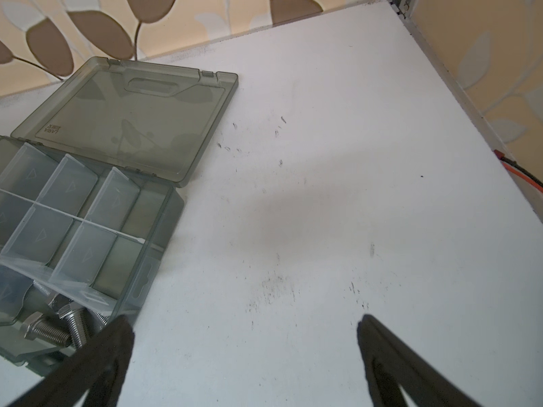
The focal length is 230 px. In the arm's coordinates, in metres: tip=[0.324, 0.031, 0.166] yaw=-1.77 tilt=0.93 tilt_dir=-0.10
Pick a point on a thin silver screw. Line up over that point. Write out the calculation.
Thin silver screw: at (37, 328)
Going straight down, the gripper lands at: (263, 321)
Gap right in the image ≈ -0.240 m
Gap up in the image ≈ -0.005 m
Image right, in the arm's axes = (cos(yaw), sin(yaw)) = (cos(-1.77), sin(-1.77)) = (-0.198, -0.980)
Image up, in the arm's axes = (-sin(yaw), cos(yaw)) = (0.980, -0.198)
Move = gap right · image right + gap up · image up = -0.240 · (-0.198, -0.980) + (-0.005) · (0.980, -0.198) = (0.043, 0.236) m
Goal = tip + move = (0.324, 0.031) + (0.043, 0.236) = (0.367, 0.267) m
Distance to move = √(0.043² + 0.236²) = 0.240 m
Lined up before the move (within 0.02 m)? 0.240 ≥ 0.02, so no
